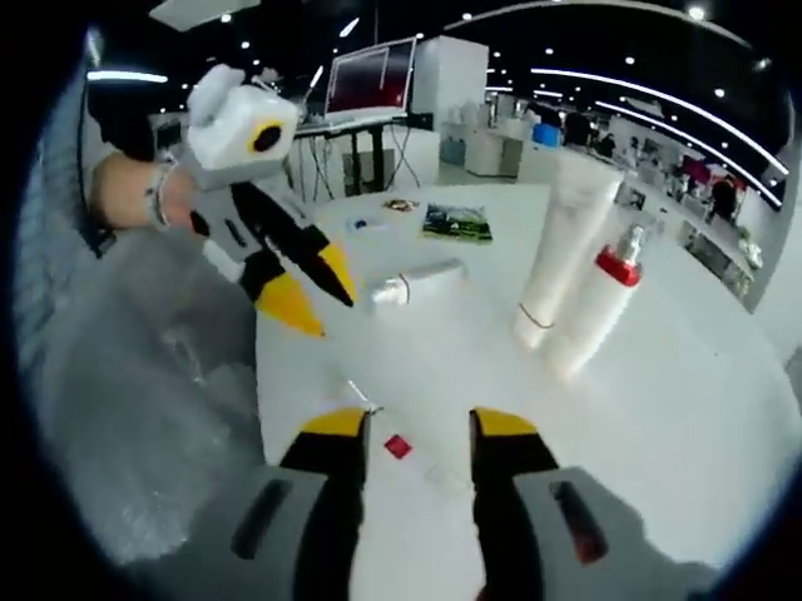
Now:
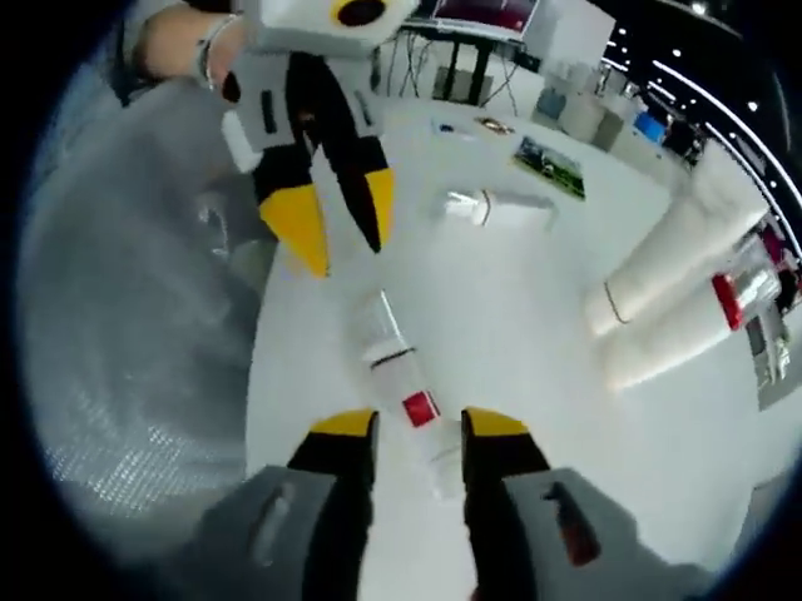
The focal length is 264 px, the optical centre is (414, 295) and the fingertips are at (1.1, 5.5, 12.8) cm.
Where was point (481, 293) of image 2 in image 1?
[423, 355]
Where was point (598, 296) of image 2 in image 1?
[519, 315]
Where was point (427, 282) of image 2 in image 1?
[378, 361]
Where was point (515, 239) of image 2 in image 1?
[440, 302]
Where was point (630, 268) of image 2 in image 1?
[532, 286]
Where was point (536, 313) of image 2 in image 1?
[473, 351]
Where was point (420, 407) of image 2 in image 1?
[399, 445]
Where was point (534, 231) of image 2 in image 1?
[453, 288]
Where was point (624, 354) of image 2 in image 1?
[560, 350]
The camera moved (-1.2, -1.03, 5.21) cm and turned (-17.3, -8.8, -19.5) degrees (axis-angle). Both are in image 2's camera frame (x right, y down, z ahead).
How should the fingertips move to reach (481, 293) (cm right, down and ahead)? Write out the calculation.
Match in image 1: (423, 355)
Lens distortion: too large to triangulate
Depth by eye ≈ 19.5 cm
Right of the camera ≈ 5.1 cm
Down from the camera ≈ -0.1 cm
From the fingertips = (right, down, depth) − fingertips = (5.1, -0.1, 19.5) − (1.1, 5.5, 12.8) = (4.0, -5.6, 6.7) cm
Between the fingers? no
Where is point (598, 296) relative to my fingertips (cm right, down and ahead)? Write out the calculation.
Match in image 1: (519, 315)
Lens distortion: too large to triangulate
Depth by eye ≈ 18.4 cm
Right of the camera ≈ 15.5 cm
Down from the camera ≈ 0.1 cm
From the fingertips = (right, down, depth) − fingertips = (15.5, 0.1, 18.4) − (1.1, 5.5, 12.8) = (14.4, -5.4, 5.6) cm
Between the fingers? no
